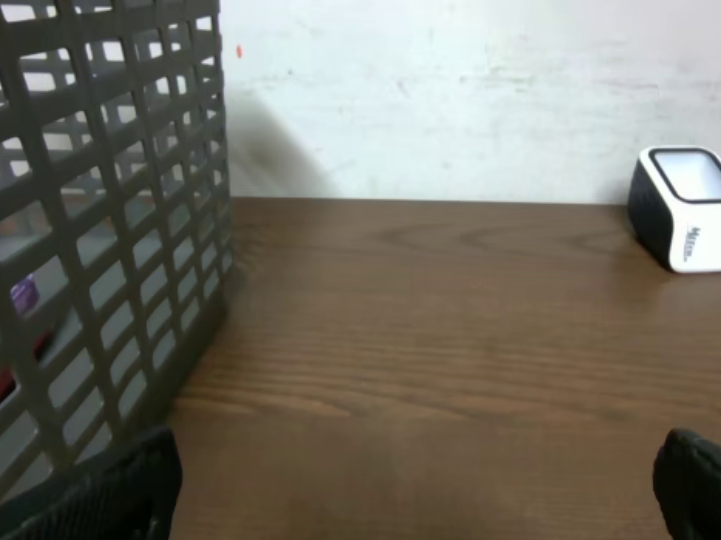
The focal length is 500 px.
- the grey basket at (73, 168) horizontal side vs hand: Left
